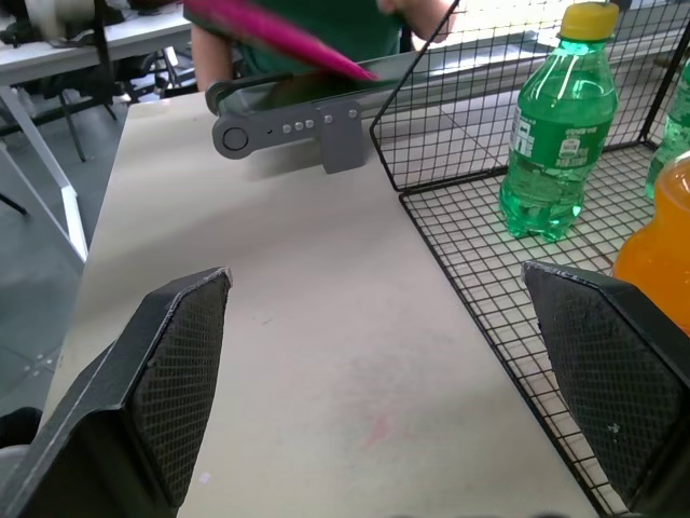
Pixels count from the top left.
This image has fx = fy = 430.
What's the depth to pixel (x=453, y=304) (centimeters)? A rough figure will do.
29 centimeters
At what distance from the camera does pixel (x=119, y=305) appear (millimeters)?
331 millimeters
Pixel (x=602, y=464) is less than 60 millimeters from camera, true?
nope
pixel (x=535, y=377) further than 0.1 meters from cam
yep
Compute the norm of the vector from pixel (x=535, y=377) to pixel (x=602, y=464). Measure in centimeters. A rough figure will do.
18 centimeters
